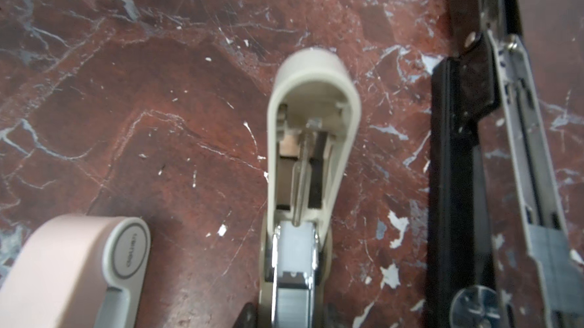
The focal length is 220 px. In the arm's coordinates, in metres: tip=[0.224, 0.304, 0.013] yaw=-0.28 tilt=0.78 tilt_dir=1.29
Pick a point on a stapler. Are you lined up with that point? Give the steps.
Stapler: at (509, 305)
Where the gripper would land if it went straight down: (283, 313)
Gap right in the image ≈ 0.080 m
Gap up in the image ≈ 0.005 m
Image right, in the arm's axes = (cos(yaw), sin(yaw)) = (cos(-0.28), sin(-0.28)) = (0.961, -0.276)
Image up, in the arm's axes = (-sin(yaw), cos(yaw)) = (0.276, 0.961)
Move = gap right × image right + gap up × image up = 0.080 × (0.961, -0.276) + 0.005 × (0.276, 0.961) = (0.078, -0.017) m
Goal = tip + move = (0.224, 0.304) + (0.078, -0.017) = (0.302, 0.287) m
Distance to move = √(0.078² + (-0.017)²) = 0.080 m
Lined up (within 0.02 m)? 0.080 ≥ 0.02, so no
